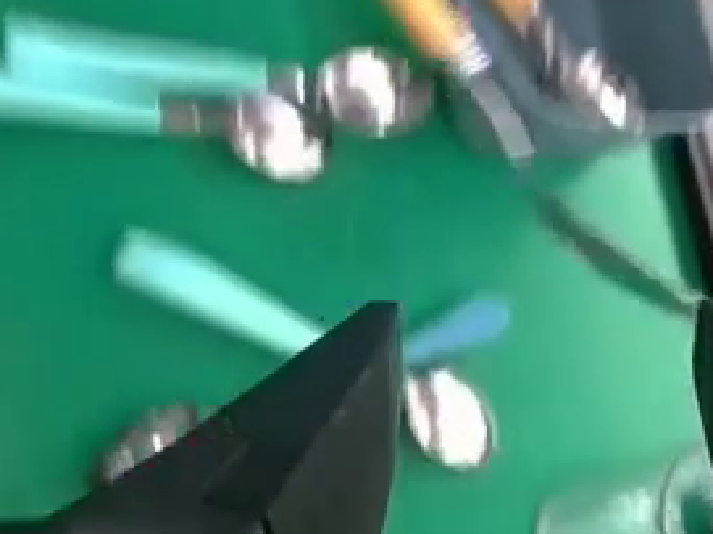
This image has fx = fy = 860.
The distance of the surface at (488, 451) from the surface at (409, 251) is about 4.1 in.
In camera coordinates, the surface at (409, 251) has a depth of 16.8 in.
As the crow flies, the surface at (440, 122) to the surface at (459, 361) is 5.0 in.
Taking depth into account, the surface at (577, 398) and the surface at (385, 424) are 14.3 in apart.
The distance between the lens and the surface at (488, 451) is 16.2 in.
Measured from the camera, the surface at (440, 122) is 17.8 in away.
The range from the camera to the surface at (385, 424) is 3.7 in.
